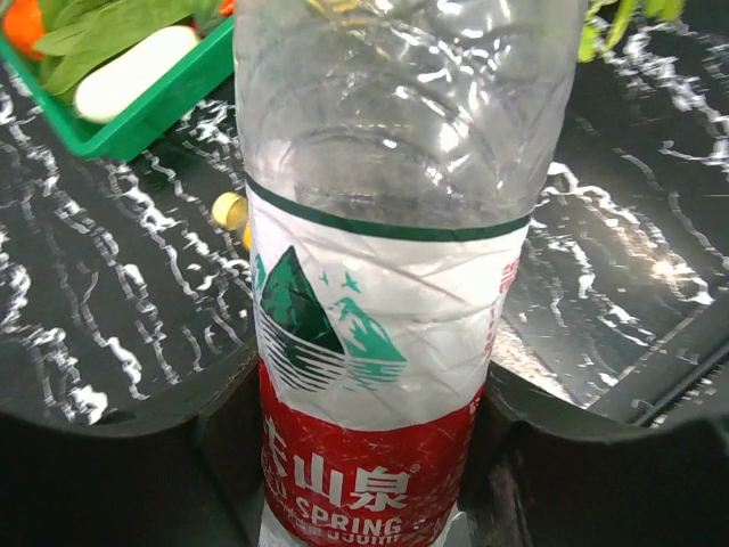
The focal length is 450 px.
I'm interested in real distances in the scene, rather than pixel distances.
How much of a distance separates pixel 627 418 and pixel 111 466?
418 mm

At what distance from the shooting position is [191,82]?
1.371ft

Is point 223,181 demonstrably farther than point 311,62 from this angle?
Yes

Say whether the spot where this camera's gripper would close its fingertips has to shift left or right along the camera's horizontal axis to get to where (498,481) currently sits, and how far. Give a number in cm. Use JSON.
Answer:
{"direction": "right", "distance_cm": 2.7}

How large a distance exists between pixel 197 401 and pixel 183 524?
0.071 ft

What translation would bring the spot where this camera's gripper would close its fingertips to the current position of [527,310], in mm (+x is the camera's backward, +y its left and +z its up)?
(-240, -144, -10)

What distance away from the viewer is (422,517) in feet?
0.307

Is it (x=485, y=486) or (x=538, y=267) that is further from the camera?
(x=538, y=267)

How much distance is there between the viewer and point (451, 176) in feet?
0.215

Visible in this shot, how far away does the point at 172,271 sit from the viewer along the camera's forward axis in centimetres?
43.3

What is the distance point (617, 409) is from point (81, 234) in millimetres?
533

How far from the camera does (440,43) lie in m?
0.063

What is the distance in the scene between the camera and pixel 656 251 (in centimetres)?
38.1

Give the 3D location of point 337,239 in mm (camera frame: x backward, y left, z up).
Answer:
(-66, 4, 6)

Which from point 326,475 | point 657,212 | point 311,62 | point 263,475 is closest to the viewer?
point 311,62

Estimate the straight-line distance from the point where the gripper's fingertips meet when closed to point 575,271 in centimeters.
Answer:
30.3

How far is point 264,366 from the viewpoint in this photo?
87mm

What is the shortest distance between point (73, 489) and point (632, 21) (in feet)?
1.711

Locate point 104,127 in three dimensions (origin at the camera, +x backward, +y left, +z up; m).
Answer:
(-0.428, 0.255, 0.146)

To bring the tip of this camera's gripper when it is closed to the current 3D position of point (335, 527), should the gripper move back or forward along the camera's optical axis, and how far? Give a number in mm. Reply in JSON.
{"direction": "back", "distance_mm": 59}

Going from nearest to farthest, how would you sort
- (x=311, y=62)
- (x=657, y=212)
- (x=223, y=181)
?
(x=311, y=62) < (x=657, y=212) < (x=223, y=181)

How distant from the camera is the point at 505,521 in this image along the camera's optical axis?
7.9cm

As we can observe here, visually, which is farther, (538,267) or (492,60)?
(538,267)

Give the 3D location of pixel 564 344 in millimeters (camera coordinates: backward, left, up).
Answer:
(-382, -171, -58)

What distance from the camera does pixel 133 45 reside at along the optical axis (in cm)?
41.4

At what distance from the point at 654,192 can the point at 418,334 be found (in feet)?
1.338

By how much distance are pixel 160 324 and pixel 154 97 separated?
208 millimetres
